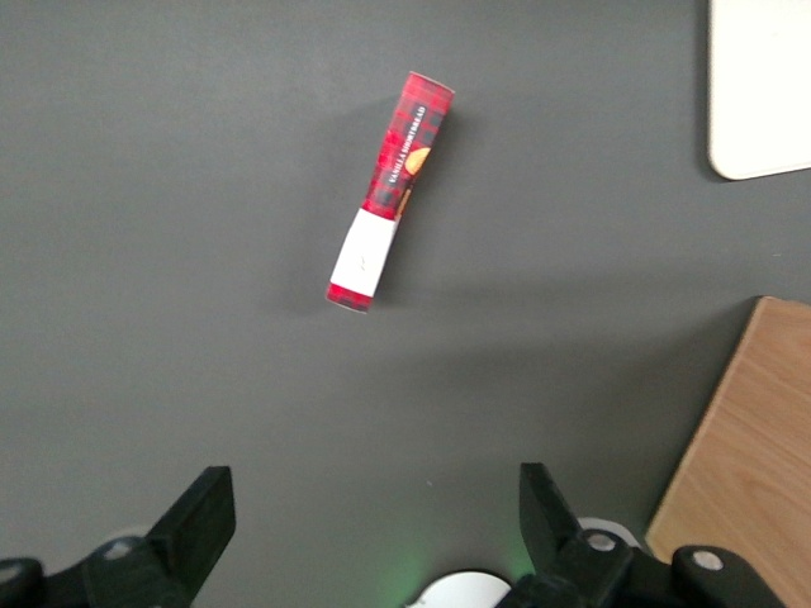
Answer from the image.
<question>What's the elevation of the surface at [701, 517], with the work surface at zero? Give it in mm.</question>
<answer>76</answer>
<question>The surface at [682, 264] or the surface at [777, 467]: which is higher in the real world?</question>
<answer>surface at [777, 467]</answer>
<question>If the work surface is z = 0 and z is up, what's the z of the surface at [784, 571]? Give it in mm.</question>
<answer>173</answer>
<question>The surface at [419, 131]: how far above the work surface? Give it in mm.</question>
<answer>98</answer>
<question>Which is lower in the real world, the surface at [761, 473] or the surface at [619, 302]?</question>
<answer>surface at [619, 302]</answer>
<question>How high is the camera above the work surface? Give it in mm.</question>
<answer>537</answer>
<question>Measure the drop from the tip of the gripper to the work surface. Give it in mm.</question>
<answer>393</answer>
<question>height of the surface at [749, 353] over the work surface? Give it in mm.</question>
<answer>23</answer>
